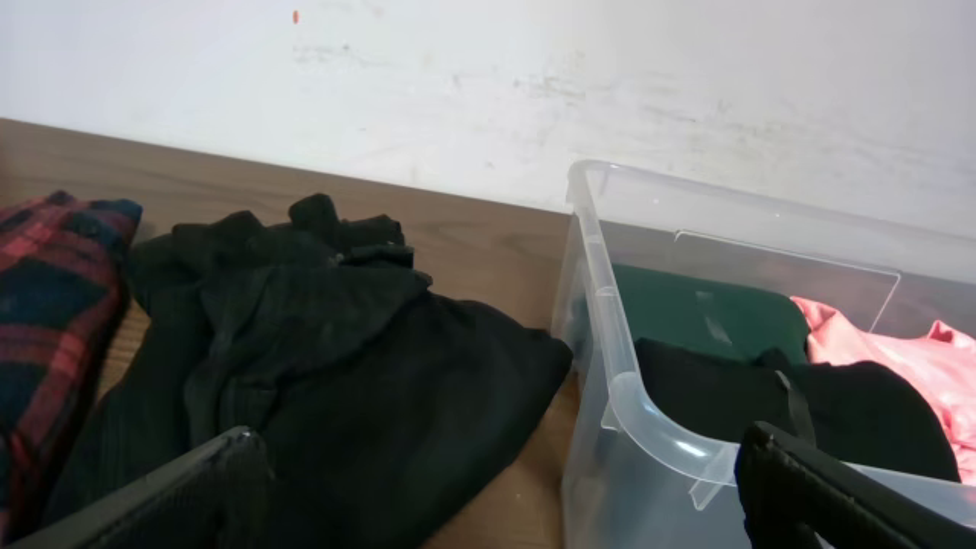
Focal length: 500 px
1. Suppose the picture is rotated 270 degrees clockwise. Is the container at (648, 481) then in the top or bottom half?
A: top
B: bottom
A
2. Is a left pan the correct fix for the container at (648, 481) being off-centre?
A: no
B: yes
A
